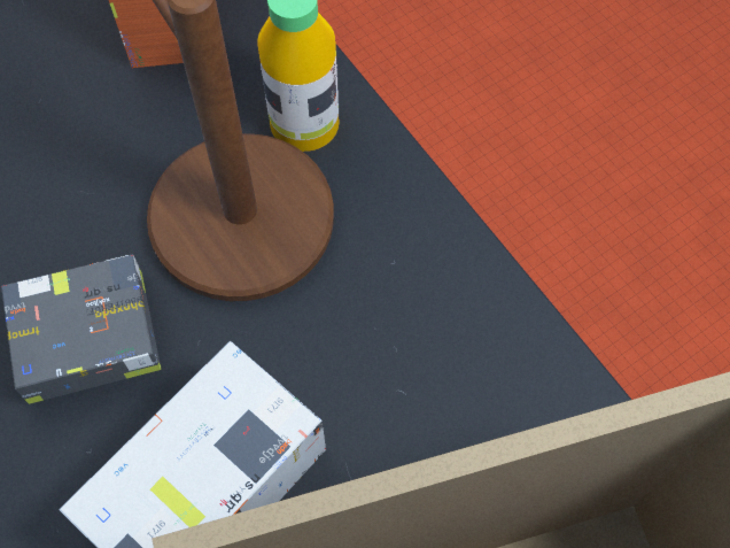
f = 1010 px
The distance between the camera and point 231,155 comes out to 60.1 centimeters.
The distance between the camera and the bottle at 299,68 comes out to 63.3 centimeters.
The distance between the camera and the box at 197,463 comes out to 55.8 centimeters.
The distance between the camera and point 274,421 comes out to 56.8 centimeters.
